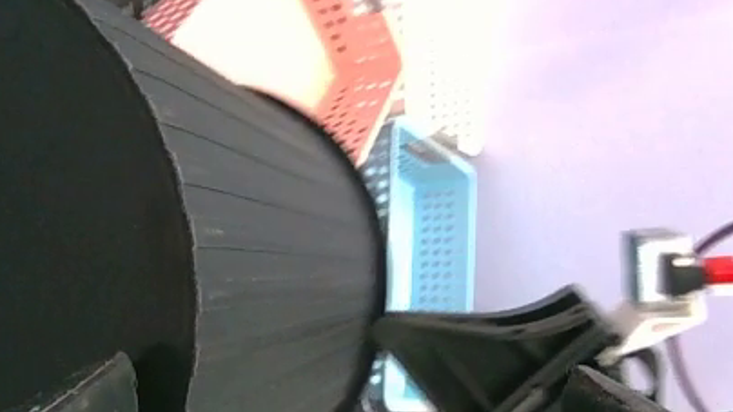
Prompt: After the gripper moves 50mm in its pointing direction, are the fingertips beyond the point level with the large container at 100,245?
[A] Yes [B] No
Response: [A]

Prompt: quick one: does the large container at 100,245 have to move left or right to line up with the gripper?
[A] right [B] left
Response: [A]

